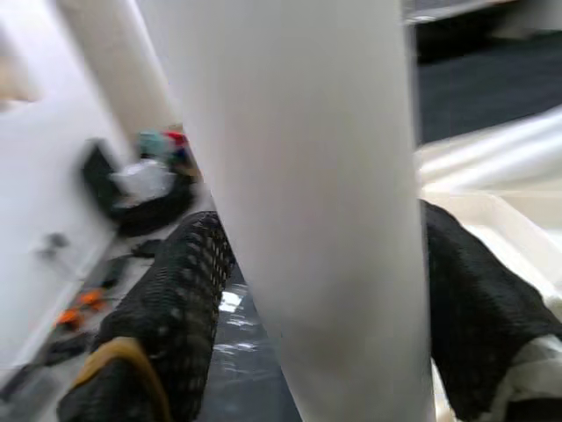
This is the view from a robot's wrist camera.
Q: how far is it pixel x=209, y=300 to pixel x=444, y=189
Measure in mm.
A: 342 mm
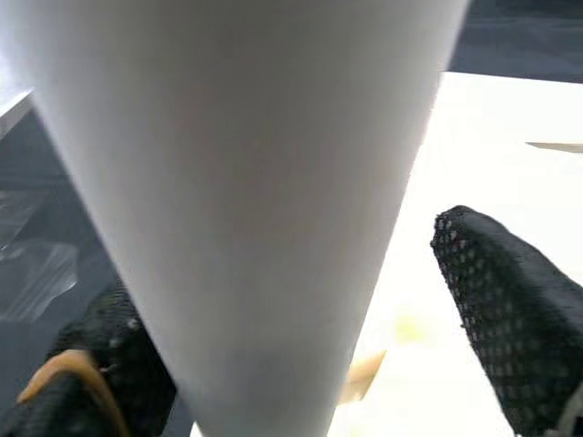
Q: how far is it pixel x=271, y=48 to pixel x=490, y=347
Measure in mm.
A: 66 mm
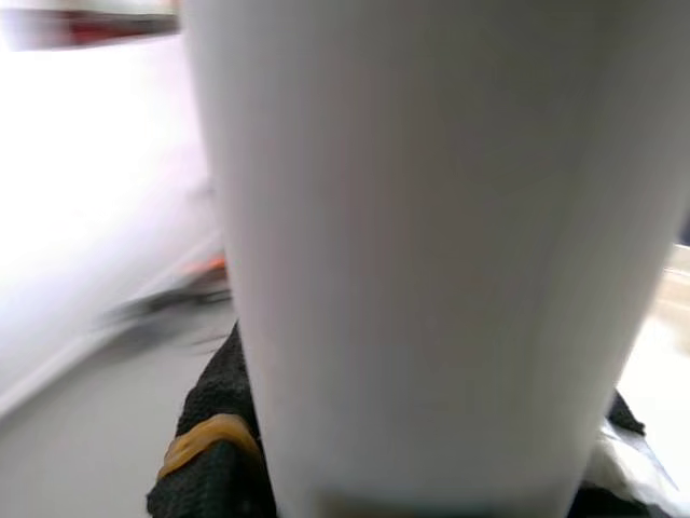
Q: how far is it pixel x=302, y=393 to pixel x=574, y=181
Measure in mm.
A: 37 mm
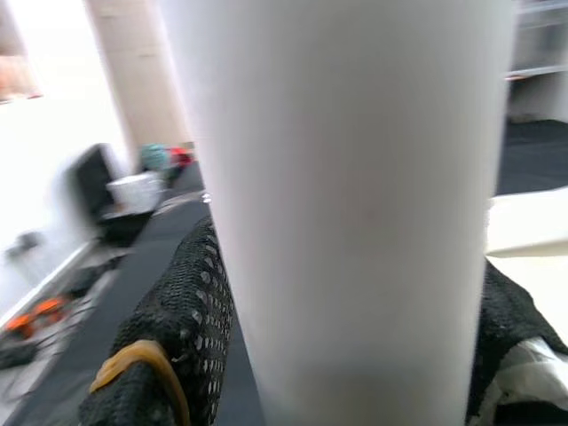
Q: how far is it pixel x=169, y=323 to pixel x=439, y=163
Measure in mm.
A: 46 mm
